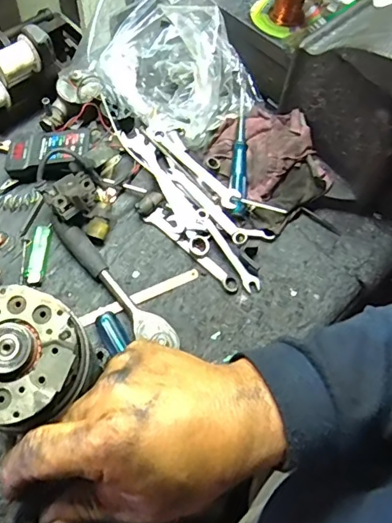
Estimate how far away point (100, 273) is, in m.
0.58
